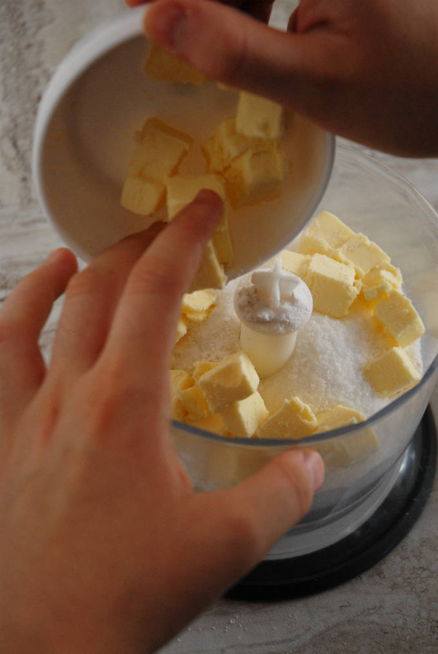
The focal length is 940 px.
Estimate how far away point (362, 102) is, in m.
0.361
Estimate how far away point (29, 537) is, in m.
0.319
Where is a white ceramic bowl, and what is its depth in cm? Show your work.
Location: (106, 146)
Endpoints: (40, 107), (315, 204)
Span in the image = sqrt((315 - 40)**2 + (204 - 107)**2) = 292 px
Physical span ~ 12.3 cm
Distance from the camera = focal length * physical span / span in the image = 940 * 12.3 / 292 = 39.6 cm
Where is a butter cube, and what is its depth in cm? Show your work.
Location: (152, 165)
Endpoints: (135, 212), (168, 125)
Span in the image = sqrt((168 - 135)**2 + (212 - 125)**2) = 93 px
Physical span ~ 3.9 cm
Distance from the camera = focal length * physical span / span in the image = 940 * 3.9 / 93 = 39.4 cm
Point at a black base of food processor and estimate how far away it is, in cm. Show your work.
Location: (355, 542)
Endpoints: (242, 599), (436, 455)
Span in the image = sqrt((436 - 242)**2 + (599 - 455)**2) = 242 px
Physical span ~ 12.1 cm
Distance from the camera = focal length * physical span / span in the image = 940 * 12.1 / 242 = 47.0 cm
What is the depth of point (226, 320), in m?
0.510
